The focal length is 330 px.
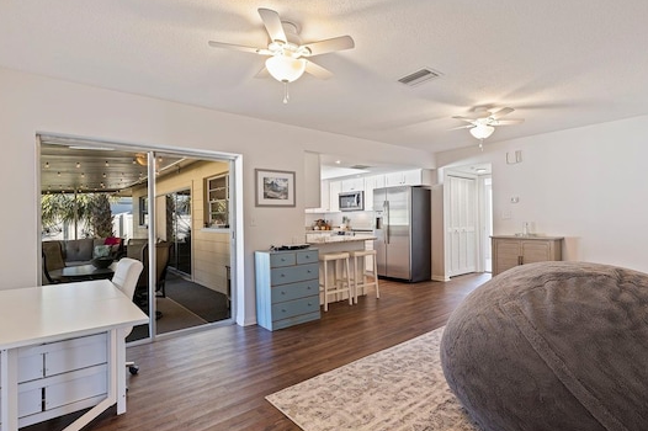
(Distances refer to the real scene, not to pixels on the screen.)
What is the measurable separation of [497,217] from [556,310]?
4670 millimetres

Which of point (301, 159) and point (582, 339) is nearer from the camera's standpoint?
point (582, 339)

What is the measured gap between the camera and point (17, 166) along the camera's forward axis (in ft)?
9.78

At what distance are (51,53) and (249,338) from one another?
3099 mm

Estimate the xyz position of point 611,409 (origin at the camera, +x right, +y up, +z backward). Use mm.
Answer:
(1235, -832, -1379)

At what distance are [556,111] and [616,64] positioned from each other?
4.47ft

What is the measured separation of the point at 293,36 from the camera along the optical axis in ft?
7.46

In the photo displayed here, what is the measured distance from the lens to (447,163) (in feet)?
21.8

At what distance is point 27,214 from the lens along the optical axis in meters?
3.01

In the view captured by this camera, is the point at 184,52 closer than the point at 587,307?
No

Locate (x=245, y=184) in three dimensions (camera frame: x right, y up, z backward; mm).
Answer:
(-977, 396, -4262)

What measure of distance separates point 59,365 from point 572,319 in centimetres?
296

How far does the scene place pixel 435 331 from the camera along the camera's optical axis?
3734mm

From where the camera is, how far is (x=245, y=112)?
13.6 feet

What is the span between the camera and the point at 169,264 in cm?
410

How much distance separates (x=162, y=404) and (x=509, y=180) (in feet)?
19.0

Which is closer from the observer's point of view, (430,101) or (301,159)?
(430,101)

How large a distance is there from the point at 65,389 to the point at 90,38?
2393 millimetres

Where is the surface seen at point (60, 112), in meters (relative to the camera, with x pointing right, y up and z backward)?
(-2.40, 0.94, -3.17)

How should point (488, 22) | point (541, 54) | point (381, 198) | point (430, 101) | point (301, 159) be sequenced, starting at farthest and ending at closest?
1. point (381, 198)
2. point (301, 159)
3. point (430, 101)
4. point (541, 54)
5. point (488, 22)

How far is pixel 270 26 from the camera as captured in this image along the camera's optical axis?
199cm

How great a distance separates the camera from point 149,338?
3.66 metres

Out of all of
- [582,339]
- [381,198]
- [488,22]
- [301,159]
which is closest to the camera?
[582,339]
